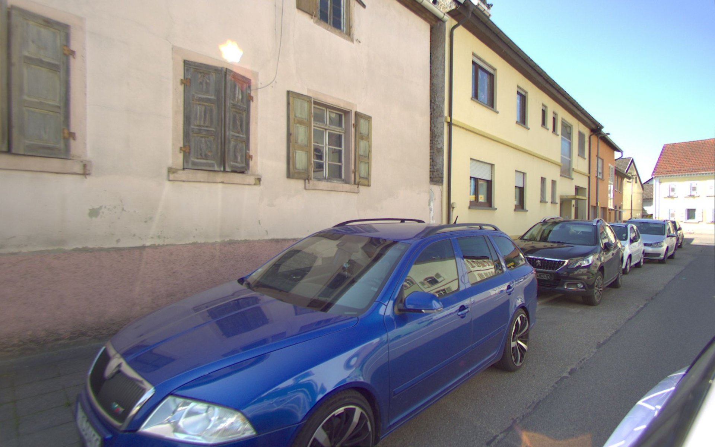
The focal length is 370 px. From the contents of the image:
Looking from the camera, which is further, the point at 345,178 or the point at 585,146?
the point at 585,146

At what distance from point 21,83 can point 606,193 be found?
29.2 metres

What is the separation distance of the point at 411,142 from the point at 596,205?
2069cm

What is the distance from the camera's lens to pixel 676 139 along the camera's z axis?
164 feet

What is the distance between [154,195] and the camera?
463 cm

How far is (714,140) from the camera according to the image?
4659cm

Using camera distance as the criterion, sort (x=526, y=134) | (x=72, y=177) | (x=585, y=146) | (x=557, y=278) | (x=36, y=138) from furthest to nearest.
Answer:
(x=585, y=146) → (x=526, y=134) → (x=557, y=278) → (x=72, y=177) → (x=36, y=138)

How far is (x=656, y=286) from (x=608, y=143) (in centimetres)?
2073

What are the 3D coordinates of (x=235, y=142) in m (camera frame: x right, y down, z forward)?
(-1.67, -1.05, 5.28)

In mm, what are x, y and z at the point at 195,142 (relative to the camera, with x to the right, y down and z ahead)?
(-2081, -975, 4893)

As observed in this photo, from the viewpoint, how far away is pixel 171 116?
475 cm

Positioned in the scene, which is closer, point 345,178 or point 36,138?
point 36,138

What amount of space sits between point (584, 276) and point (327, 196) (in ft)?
15.4

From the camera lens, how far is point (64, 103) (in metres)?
3.90

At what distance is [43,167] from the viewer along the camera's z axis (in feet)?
12.5

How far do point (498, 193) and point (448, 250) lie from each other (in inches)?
385

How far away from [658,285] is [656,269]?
3613mm

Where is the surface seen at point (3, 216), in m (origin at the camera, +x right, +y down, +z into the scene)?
(-3.43, -0.02, 3.62)

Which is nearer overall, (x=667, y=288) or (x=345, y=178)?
(x=345, y=178)

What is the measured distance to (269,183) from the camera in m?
5.84

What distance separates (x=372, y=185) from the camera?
763 centimetres

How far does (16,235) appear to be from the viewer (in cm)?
369

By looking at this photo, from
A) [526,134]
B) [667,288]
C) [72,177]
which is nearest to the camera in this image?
[72,177]
